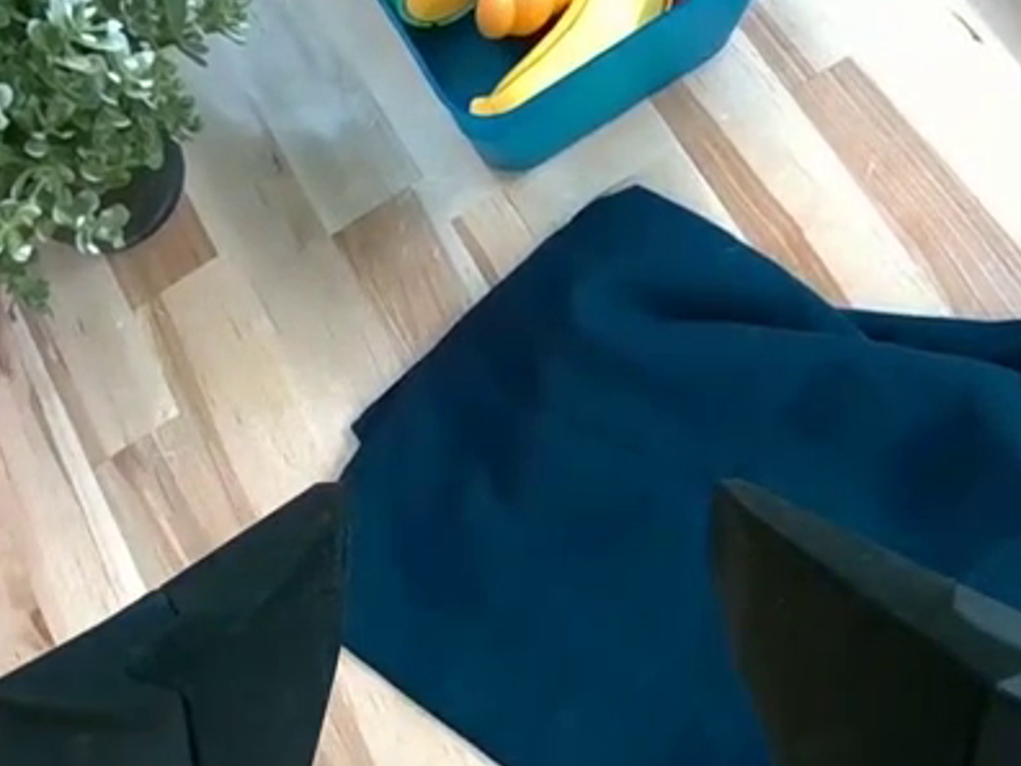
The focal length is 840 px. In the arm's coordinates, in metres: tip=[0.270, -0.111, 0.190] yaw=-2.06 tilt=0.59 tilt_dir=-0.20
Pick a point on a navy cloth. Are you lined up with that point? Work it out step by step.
Navy cloth: pixel (625, 475)
Where the gripper would land: (594, 533)
Gap right in the picture ≈ 0.012 m
Gap up in the picture ≈ 0.019 m
Picture right, in the arm's axes = (cos(yaw), sin(yaw)) = (cos(-2.06), sin(-2.06)) = (-0.470, -0.883)
Picture up, in the arm's axes = (-sin(yaw), cos(yaw)) = (0.883, -0.470)
Move = gap right × picture right + gap up × picture up = 0.012 × (-0.470, -0.883) + 0.019 × (0.883, -0.470) = (0.011, -0.020) m
Goal = tip + move = (0.270, -0.111) + (0.011, -0.020) = (0.281, -0.131) m
Length of the move = √(0.011² + (-0.020)²) = 0.023 m
Lined up (within 0.02 m)? 0.023 ≥ 0.02, so no
